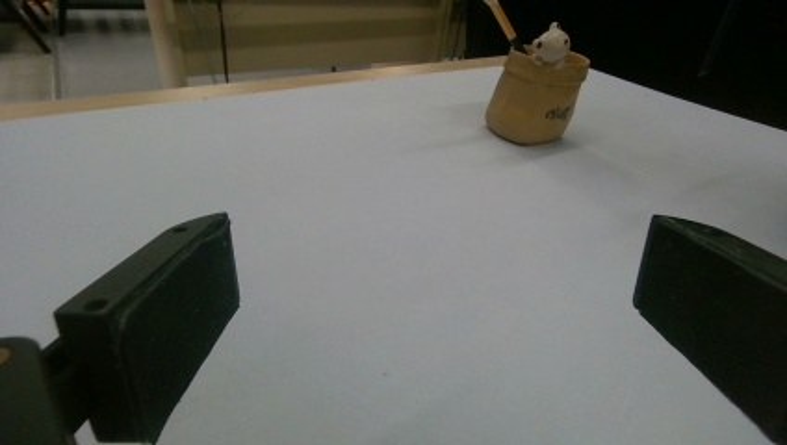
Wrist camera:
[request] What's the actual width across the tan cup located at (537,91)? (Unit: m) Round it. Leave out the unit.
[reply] 0.07
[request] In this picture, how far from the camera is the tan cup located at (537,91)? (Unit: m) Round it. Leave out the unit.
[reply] 0.36
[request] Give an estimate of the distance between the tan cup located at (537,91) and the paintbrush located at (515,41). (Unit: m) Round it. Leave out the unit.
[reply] 0.05
